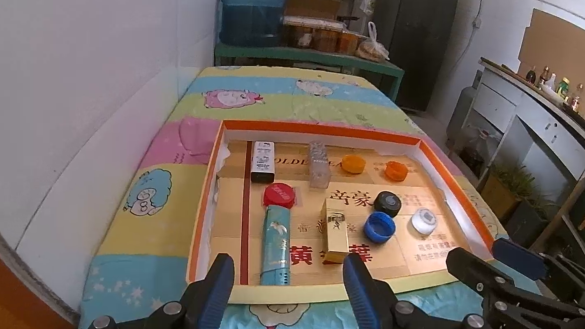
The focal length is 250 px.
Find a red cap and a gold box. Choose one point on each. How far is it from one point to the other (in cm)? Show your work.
Red cap: at (279, 195), depth ≈ 24.0 cm
Gold box: at (335, 229), depth ≈ 21.2 cm
Gap across the image ≈ 5.7 cm
Depth gap = 24.0 − 21.2 = 2.8 cm
Distance = √(gap across the image² + depth gap²) = √(5.7² + 2.8²) = 6.4 cm
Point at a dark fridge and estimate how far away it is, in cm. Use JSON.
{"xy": [417, 25], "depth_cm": 150.0}
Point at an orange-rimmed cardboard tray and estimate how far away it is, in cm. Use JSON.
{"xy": [449, 183], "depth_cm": 29.0}
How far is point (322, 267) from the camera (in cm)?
20.6
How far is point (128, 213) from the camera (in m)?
0.215
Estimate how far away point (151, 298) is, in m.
0.160
